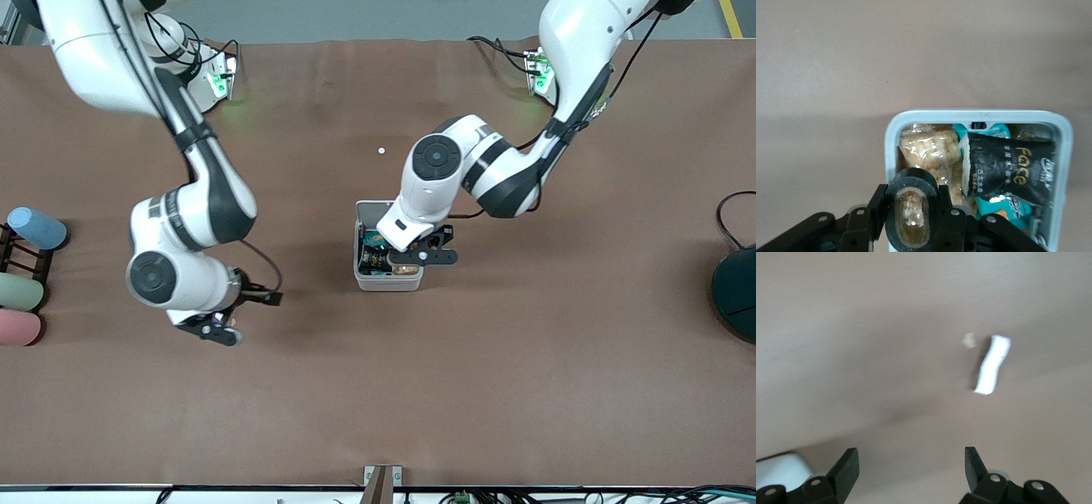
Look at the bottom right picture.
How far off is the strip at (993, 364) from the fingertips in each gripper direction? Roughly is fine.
right: 96 mm; up: 67 mm; forward: 97 mm
